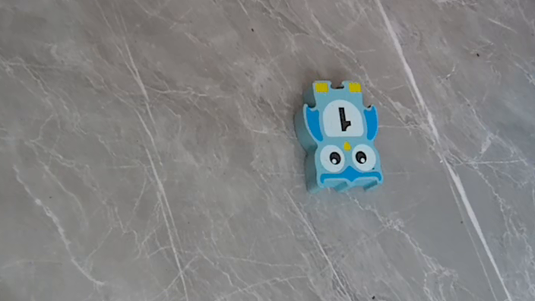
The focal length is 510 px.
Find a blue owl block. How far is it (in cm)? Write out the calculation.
Pixel: (335, 118)
Opposite edges: (334, 87), (341, 190)
Apparent span = √((341 - 334)² + (190 - 87)²) = 103 px
Actual span ≈ 6.6 cm
Distance = focal length × actual span / apparent span = 510 × 6.6 / 103 = 32.7 cm
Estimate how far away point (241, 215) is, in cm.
33.1
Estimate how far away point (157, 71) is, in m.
0.340
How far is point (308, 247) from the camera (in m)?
0.336
